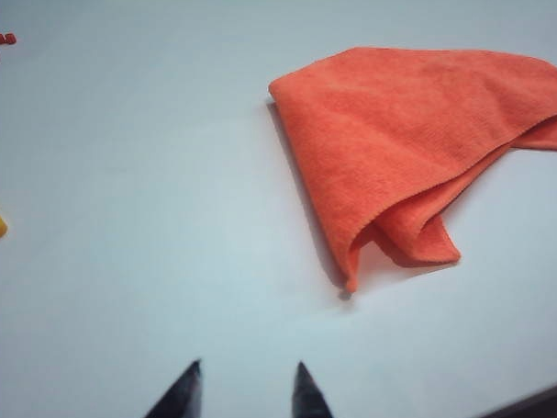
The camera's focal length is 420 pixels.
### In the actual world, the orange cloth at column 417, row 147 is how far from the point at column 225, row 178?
12 cm

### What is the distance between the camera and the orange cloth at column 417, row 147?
24 cm

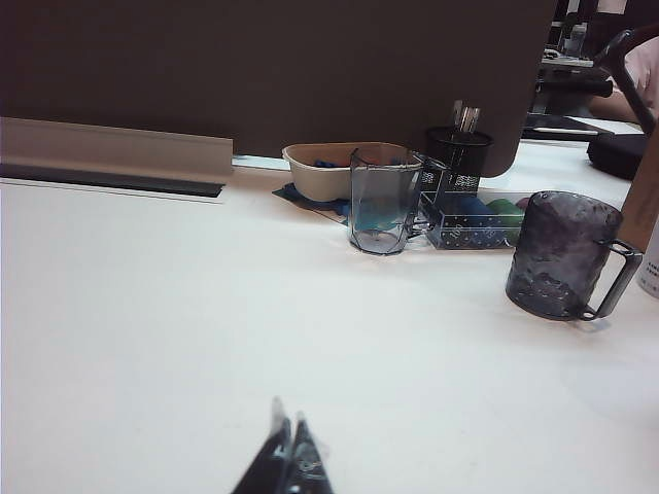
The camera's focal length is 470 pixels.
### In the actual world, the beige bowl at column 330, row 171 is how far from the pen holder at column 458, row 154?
17 cm

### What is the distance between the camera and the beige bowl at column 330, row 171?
56 cm

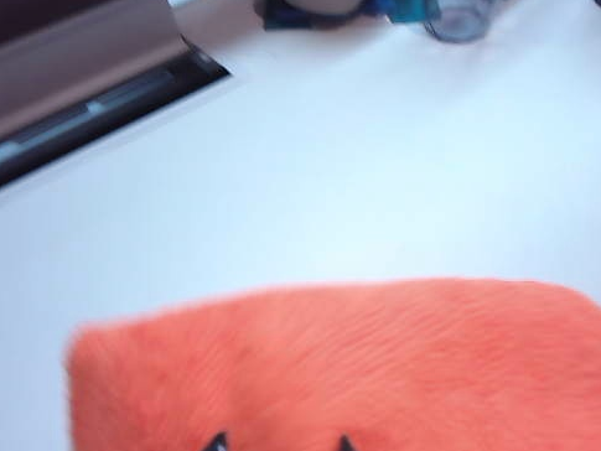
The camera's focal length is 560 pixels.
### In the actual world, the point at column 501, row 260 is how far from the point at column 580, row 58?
24 cm

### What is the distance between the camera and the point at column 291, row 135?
46 cm

